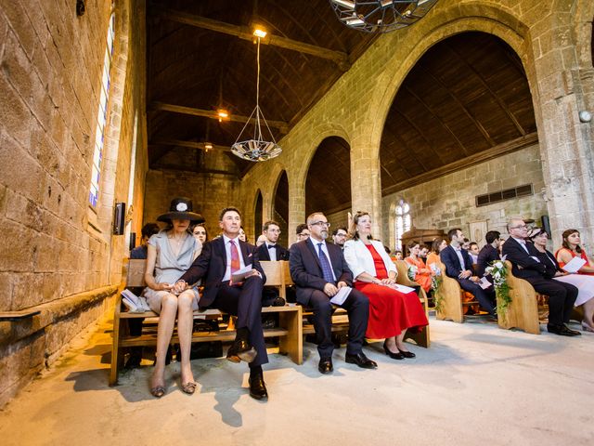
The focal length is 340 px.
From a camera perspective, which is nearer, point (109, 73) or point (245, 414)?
point (245, 414)

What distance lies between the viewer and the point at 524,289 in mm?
3637

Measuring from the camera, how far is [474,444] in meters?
1.33

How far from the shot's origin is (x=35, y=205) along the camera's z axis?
1840 mm

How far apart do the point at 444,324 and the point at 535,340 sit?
111 cm

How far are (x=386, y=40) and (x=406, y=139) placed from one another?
11.4 ft

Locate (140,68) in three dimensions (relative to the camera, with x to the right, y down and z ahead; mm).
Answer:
(-3465, -3424, 7559)

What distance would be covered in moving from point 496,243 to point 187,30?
883cm

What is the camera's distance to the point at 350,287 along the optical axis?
268 centimetres

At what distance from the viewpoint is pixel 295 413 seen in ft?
5.24

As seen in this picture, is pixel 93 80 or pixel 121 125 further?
pixel 121 125

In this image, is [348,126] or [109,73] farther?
[348,126]

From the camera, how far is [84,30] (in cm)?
268

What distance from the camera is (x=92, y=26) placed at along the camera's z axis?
295cm

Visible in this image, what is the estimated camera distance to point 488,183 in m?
8.84

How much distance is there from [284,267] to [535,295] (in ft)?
8.75

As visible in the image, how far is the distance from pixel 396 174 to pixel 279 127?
173 inches

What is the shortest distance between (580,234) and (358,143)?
4.92 m

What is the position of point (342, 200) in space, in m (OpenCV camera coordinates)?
(1.91, -0.96, 14.45)

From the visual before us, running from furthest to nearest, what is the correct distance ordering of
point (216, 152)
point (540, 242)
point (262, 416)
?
point (216, 152) > point (540, 242) > point (262, 416)

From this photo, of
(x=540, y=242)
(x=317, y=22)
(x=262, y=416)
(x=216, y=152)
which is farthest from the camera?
(x=216, y=152)

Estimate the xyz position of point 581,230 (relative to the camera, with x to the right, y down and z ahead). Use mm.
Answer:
(3195, 89, 3832)

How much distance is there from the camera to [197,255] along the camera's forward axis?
8.29ft
